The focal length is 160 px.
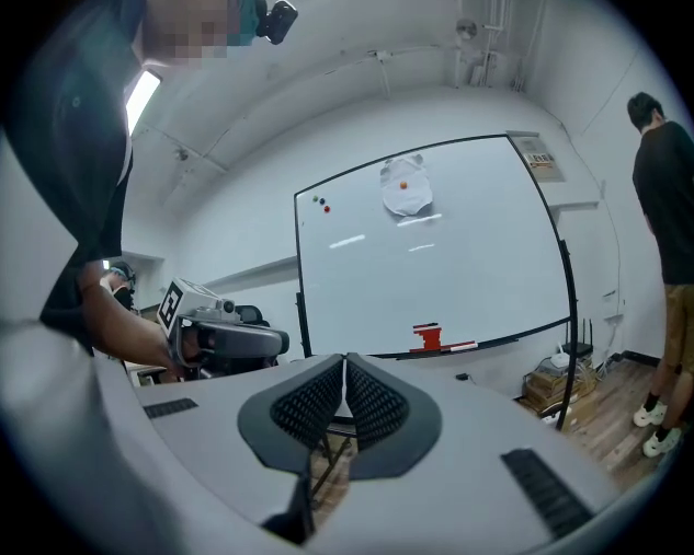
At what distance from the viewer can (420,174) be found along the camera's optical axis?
617 mm

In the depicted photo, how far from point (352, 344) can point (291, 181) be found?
4.924ft

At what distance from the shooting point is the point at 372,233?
2.241 feet

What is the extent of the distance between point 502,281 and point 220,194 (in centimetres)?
286.8

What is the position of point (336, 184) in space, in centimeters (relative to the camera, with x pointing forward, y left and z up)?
(77.1, 5.6, 47.1)

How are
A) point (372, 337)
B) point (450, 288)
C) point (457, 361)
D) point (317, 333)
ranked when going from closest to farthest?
point (450, 288) → point (372, 337) → point (317, 333) → point (457, 361)

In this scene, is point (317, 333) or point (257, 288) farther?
point (257, 288)

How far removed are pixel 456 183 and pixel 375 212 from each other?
37.3 cm

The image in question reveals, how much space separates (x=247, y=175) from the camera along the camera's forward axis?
163.7cm

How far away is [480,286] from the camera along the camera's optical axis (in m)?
0.51

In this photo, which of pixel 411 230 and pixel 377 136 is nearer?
pixel 411 230

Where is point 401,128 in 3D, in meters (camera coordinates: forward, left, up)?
(1.102, -0.470, 1.287)

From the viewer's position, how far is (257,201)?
1512mm

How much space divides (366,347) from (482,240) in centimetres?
62.7

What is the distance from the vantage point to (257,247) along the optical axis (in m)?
1.43

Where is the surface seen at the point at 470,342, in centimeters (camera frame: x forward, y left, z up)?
(50.2, -45.4, -23.8)

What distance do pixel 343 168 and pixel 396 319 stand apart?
1.26m

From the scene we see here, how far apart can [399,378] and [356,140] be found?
171.1cm

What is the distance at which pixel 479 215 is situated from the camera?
1.716 feet

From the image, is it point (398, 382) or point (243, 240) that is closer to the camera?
point (398, 382)

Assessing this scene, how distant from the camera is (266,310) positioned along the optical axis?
141.0 centimetres

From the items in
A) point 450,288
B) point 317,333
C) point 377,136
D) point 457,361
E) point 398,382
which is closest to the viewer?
point 398,382

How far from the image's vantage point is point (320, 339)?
73.3 centimetres
